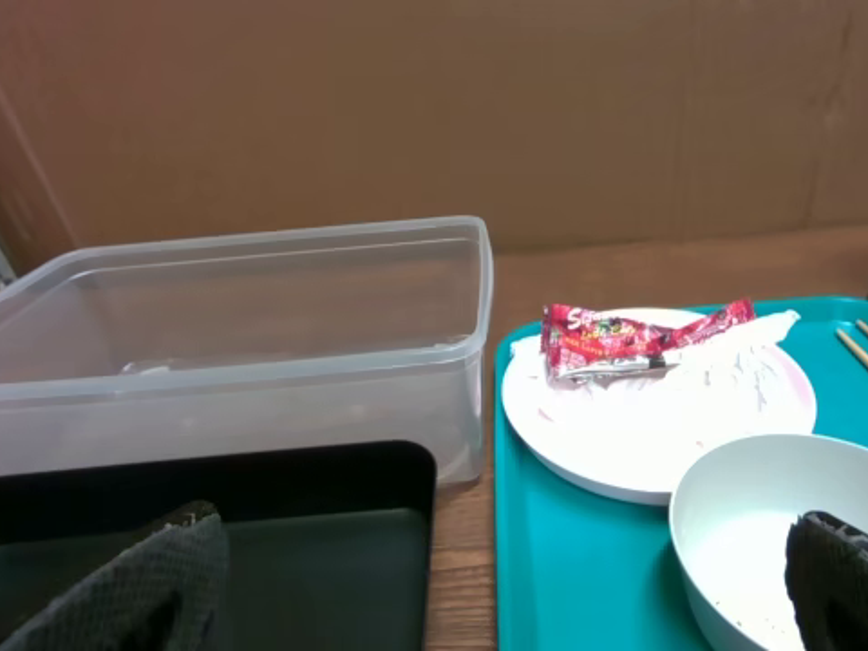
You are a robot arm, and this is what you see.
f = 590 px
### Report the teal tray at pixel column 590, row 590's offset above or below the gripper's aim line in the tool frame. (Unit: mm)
Move 154 millimeters down.

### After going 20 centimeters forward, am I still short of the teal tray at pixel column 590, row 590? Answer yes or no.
no

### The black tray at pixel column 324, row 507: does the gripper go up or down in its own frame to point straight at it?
It's down in the gripper's frame.

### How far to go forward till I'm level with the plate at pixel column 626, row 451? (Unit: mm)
About 190 millimeters.

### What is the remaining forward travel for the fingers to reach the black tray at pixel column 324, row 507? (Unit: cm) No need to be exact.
Around 17 centimeters forward.

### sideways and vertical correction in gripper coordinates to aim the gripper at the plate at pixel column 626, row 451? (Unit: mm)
Shift 64 millimeters right and 131 millimeters down.

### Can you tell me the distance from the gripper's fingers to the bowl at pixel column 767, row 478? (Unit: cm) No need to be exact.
About 22 centimeters straight-line.

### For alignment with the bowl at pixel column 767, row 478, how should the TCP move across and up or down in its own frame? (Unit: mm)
You'd move 122 millimeters right and 113 millimeters down.

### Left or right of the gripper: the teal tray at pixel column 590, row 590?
The teal tray at pixel column 590, row 590? right.

